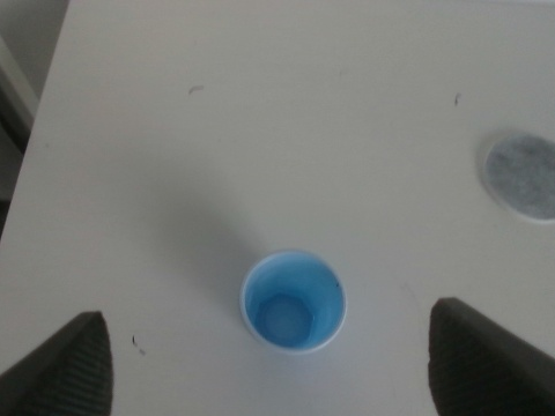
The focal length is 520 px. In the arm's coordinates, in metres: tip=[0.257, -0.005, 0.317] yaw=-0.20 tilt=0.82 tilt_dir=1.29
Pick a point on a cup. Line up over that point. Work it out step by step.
Cup: pixel (291, 302)
Spot straight below the gripper: below the picture
Error right in the picture ≈ 0.045 m
Error up in the picture ≈ 0.090 m
Picture right, in the arm's axes = (cos(yaw), sin(yaw)) = (cos(-0.20), sin(-0.20)) = (0.980, -0.199)
Picture up, in the arm's axes = (-sin(yaw), cos(yaw)) = (0.199, 0.980)
Move = error right × picture right + error up × picture up = 0.045 × (0.980, -0.199) + 0.090 × (0.199, 0.980) = (0.062, 0.079) m
New position = tip + move = (0.257, -0.005) + (0.062, 0.079) = (0.319, 0.074) m
Length of the move = √(0.062² + 0.079²) = 0.100 m
Lined up already (within 0.02 m)? 0.100 ≥ 0.02, so no
